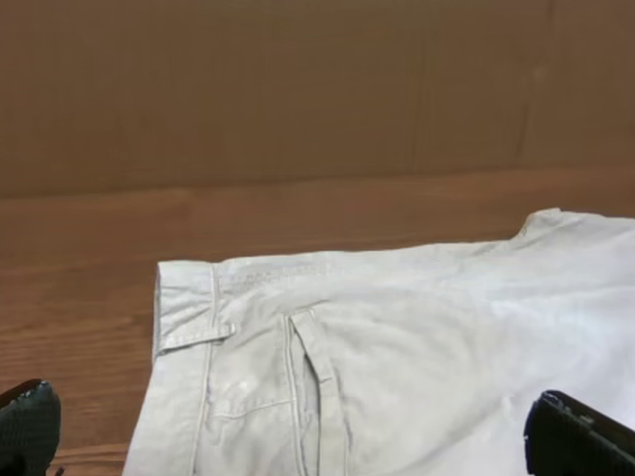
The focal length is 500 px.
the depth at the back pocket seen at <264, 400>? Its depth is about 29.0 cm.
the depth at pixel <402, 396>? Its depth is about 29.7 cm.
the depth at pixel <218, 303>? Its depth is about 36.4 cm.
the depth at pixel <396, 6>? Its depth is about 54.3 cm.
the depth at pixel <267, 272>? Its depth is about 39.2 cm.
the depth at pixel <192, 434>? Its depth is about 27.6 cm.
